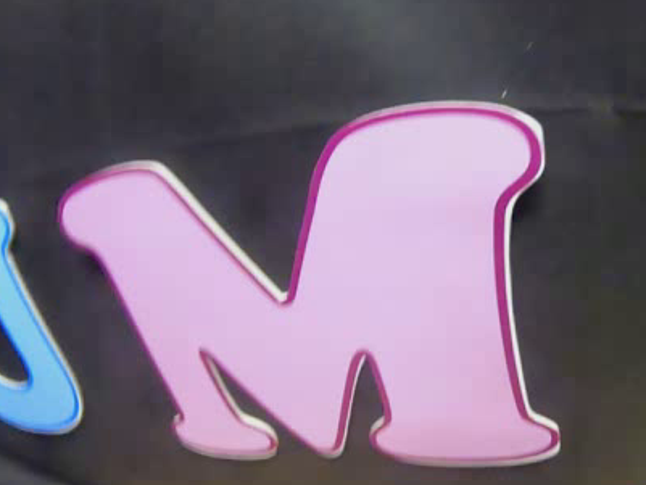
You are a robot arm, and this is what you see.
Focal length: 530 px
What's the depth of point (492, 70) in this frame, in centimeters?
25.2 centimeters
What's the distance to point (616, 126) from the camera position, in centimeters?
23.7 centimeters
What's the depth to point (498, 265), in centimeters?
28.7 centimeters
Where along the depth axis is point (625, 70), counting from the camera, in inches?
8.8 inches
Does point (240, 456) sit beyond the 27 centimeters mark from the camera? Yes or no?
yes
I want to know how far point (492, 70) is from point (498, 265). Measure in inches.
5.0 inches
